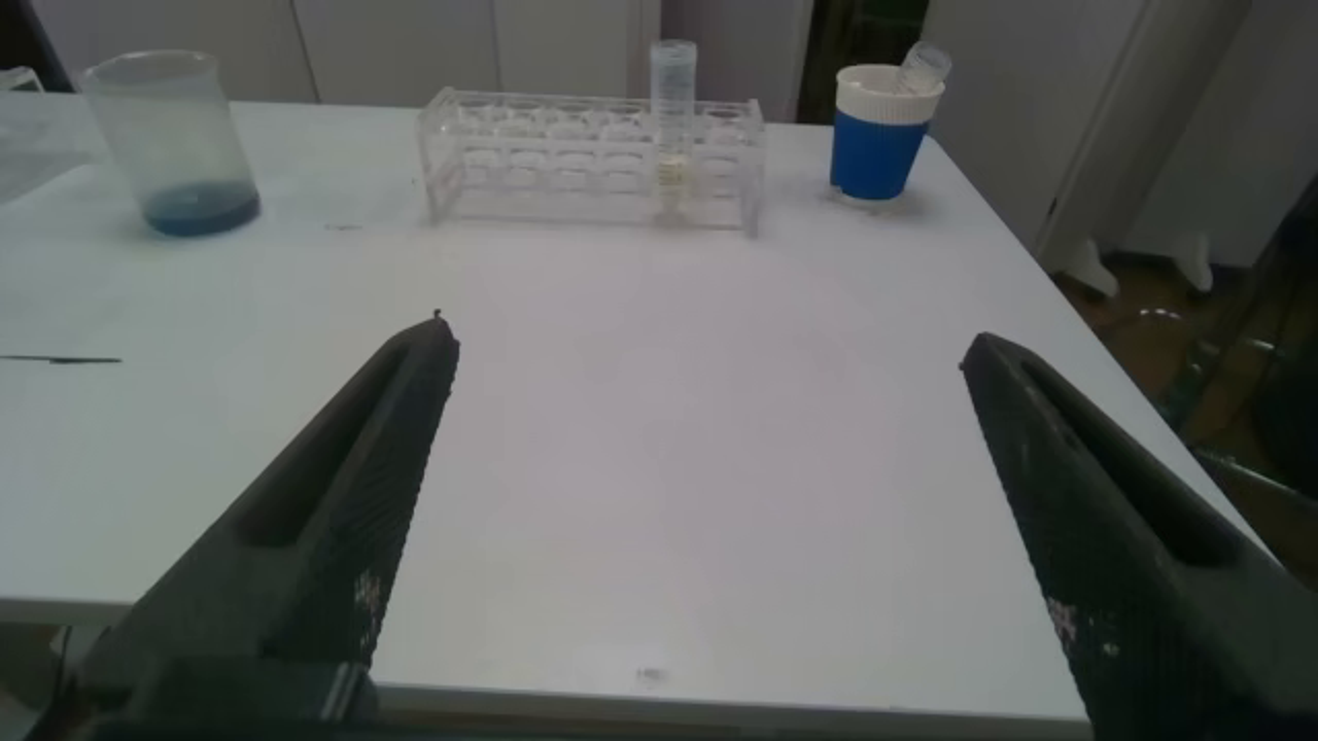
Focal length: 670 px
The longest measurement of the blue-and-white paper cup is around 10.4 cm.
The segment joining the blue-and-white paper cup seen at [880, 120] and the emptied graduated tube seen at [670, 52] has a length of 16.2 cm.
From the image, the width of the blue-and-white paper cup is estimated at 6.4 cm.
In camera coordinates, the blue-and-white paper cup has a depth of 47.9 cm.
